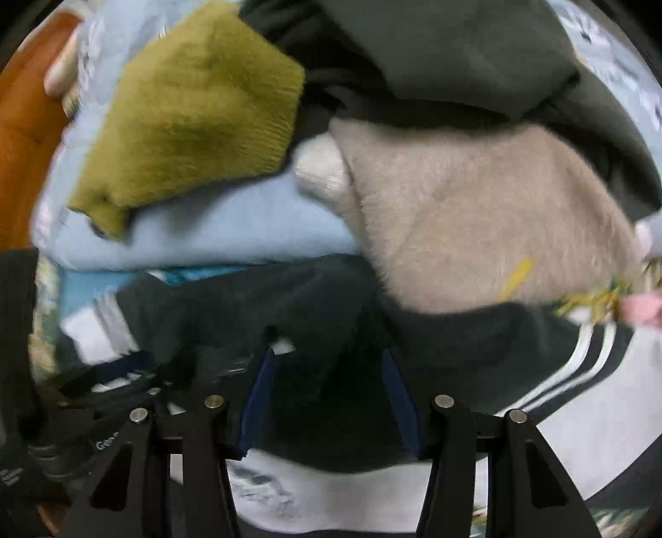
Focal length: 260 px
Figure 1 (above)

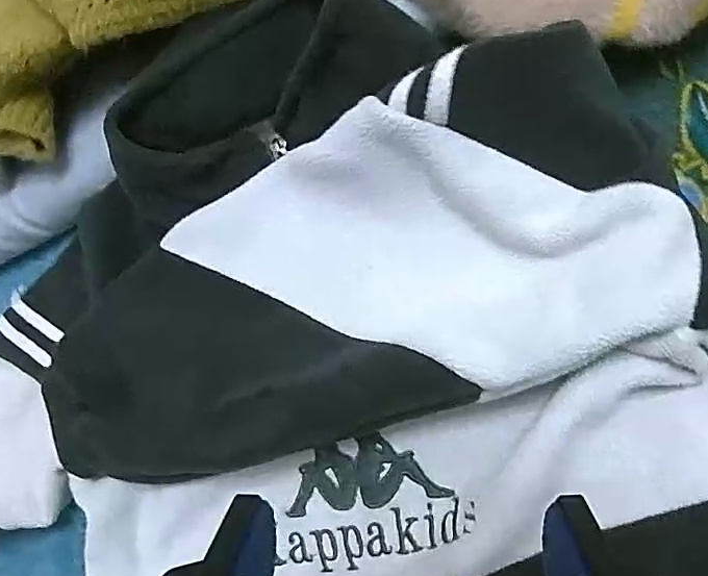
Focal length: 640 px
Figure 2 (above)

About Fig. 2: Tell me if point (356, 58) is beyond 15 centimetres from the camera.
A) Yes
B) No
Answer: A
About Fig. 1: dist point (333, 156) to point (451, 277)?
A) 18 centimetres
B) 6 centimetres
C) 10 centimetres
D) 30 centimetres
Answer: C
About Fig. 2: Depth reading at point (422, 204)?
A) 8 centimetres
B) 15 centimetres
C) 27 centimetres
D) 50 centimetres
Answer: C
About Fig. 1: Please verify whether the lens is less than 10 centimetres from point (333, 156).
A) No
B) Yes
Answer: A
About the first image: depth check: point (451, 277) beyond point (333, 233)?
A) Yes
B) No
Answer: B
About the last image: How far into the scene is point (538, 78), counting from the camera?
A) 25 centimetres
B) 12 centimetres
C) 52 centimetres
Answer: A
